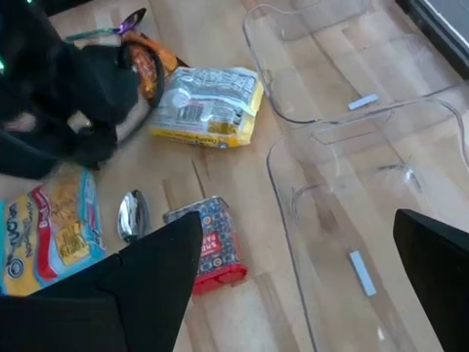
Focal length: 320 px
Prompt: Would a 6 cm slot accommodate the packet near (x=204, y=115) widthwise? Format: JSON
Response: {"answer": false}

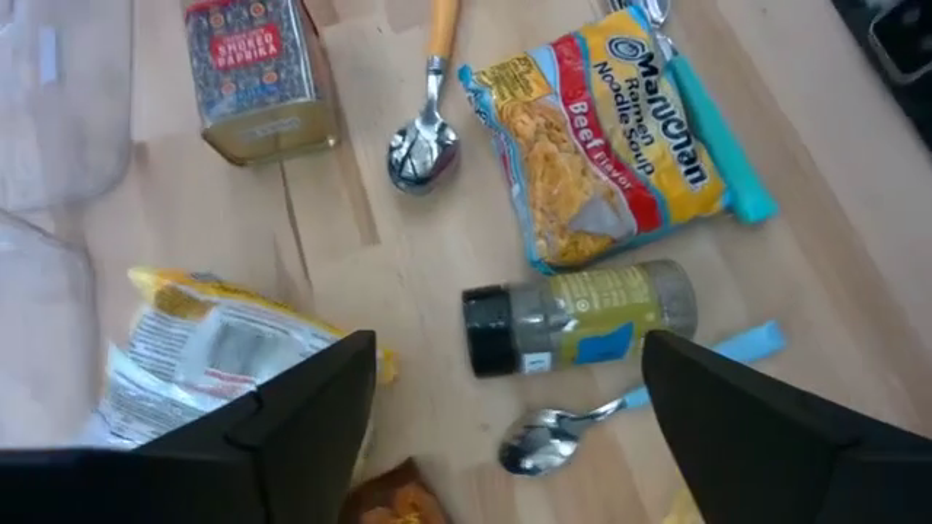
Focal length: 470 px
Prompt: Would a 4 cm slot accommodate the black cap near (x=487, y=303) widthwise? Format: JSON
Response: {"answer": true}

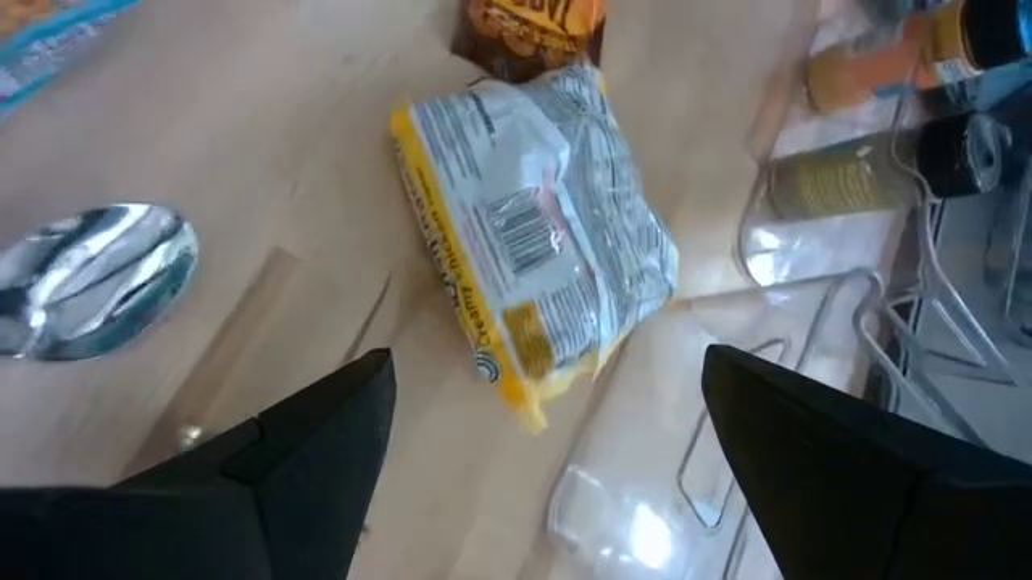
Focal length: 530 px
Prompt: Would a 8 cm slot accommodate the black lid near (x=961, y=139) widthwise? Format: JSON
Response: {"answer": true}

